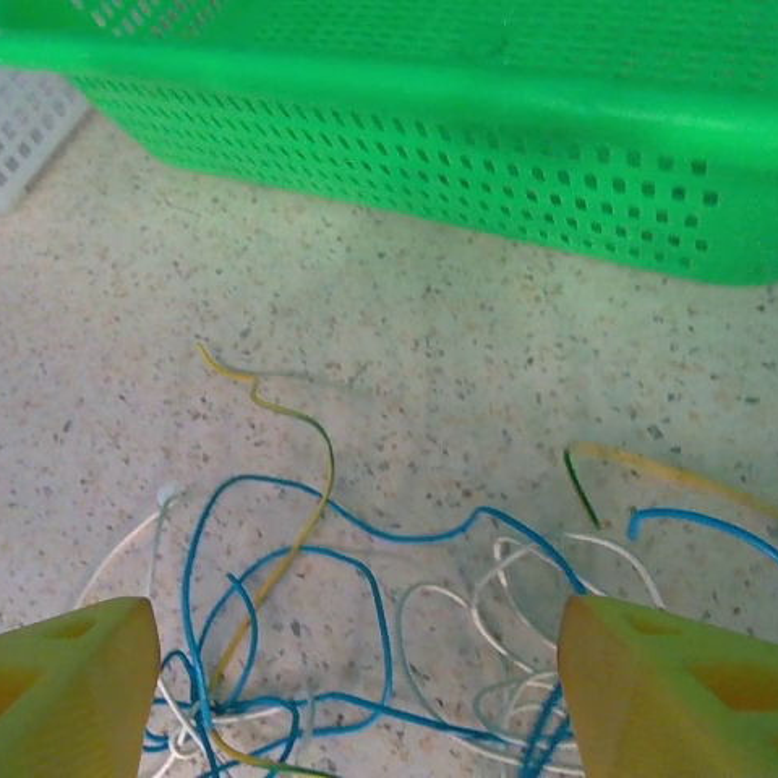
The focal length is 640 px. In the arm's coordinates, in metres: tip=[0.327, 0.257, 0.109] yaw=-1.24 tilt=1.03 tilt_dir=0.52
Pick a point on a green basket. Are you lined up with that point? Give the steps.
Green basket: pixel (675, 136)
Spot straight below the gripper: (464, 696)
Gap right in the picture ≈ 0.065 m
Gap up in the picture ≈ 0.084 m
Picture right, in the arm's axes = (cos(yaw), sin(yaw)) = (cos(-1.24), sin(-1.24)) = (0.325, -0.946)
Picture up, in the arm's axes = (-sin(yaw), cos(yaw)) = (0.946, 0.325)
Move = gap right × picture right + gap up × picture up = 0.065 × (0.325, -0.946) + 0.084 × (0.946, 0.325) = (0.101, -0.034) m
Goal = tip + move = (0.327, 0.257) + (0.101, -0.034) = (0.428, 0.223) m
Length of the move = √(0.101² + (-0.034)²) = 0.107 m
Lined up (within 0.02 m)? 0.107 ≥ 0.02, so no
